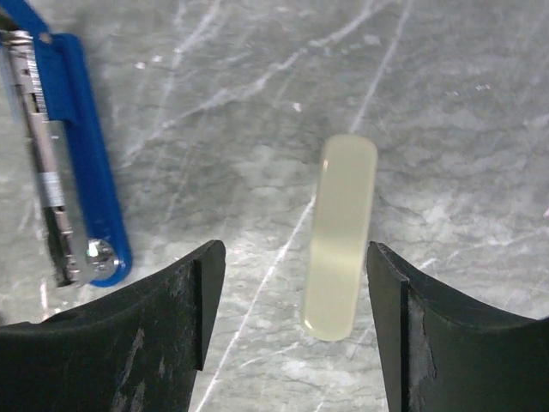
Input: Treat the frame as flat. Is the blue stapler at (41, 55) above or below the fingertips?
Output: above
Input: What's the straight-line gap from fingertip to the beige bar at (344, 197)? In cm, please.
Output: 5
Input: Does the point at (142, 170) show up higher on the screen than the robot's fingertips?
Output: yes
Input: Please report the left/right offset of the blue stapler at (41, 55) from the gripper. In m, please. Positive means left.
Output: 0.13
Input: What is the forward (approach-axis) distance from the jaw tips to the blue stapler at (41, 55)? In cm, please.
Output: 10
